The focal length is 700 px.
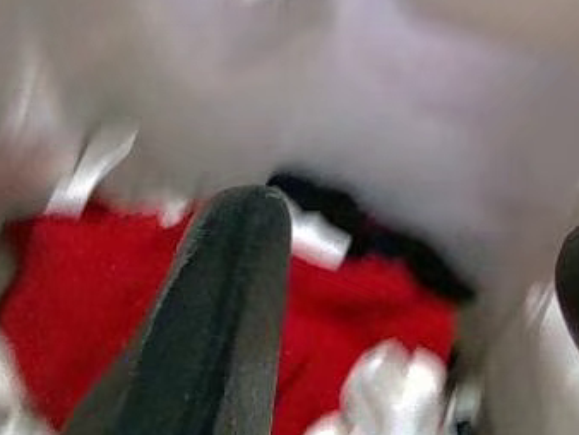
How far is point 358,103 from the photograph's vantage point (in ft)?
1.122

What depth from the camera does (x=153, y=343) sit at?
6.7 centimetres

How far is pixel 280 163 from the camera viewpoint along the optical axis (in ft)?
1.280

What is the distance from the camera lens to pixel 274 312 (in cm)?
8.7

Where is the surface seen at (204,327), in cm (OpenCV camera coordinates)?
(-0.8, 1.0, 6.7)

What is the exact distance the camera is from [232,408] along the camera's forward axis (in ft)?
0.217

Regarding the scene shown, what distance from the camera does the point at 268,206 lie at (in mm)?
95

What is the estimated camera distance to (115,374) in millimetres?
67

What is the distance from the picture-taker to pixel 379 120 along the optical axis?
342 mm

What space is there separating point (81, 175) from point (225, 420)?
337mm

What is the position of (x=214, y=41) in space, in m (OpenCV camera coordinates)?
(-0.035, -0.085, 0.340)

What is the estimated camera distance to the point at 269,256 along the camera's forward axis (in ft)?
0.284

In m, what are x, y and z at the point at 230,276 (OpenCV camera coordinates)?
(-0.006, 0.006, 0.075)
